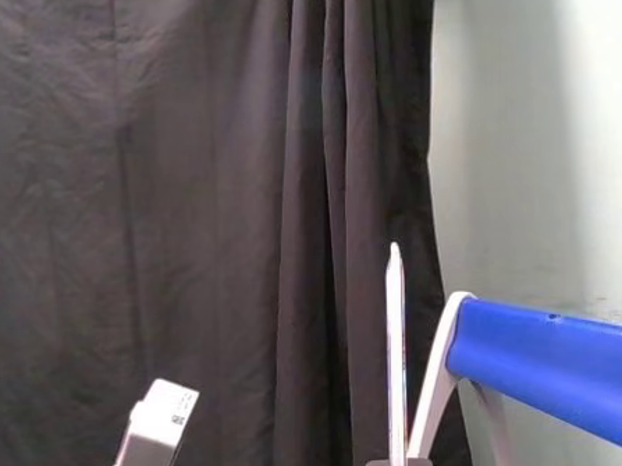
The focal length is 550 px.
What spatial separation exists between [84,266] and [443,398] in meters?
0.963

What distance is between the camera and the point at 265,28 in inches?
46.52

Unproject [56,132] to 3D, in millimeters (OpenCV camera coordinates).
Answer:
(-541, -211, 1249)

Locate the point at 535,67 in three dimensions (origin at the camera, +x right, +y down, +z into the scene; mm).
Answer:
(402, -297, 970)

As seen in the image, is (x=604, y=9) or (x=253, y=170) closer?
(x=604, y=9)

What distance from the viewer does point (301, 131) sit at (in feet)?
3.490

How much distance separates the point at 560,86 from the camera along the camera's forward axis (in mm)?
904

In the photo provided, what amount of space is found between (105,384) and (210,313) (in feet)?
0.942

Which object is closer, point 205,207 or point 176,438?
point 176,438

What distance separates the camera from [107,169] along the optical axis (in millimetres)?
1234

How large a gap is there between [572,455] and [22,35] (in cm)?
138.4

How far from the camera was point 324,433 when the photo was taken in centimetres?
103.9

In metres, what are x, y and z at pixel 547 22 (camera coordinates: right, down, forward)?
(0.408, -0.362, 0.936)

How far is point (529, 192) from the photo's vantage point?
0.991m

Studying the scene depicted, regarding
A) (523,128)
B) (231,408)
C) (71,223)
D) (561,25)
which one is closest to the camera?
(561,25)

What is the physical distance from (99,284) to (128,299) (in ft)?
0.236

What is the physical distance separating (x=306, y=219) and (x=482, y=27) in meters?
0.544

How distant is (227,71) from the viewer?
3.989 ft

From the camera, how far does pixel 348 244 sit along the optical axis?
917 millimetres

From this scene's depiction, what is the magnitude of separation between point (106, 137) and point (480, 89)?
31.59 inches

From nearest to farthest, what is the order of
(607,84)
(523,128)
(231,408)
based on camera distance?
(607,84) < (523,128) < (231,408)

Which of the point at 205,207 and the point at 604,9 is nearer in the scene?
the point at 604,9

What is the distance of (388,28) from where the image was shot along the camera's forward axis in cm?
101.7
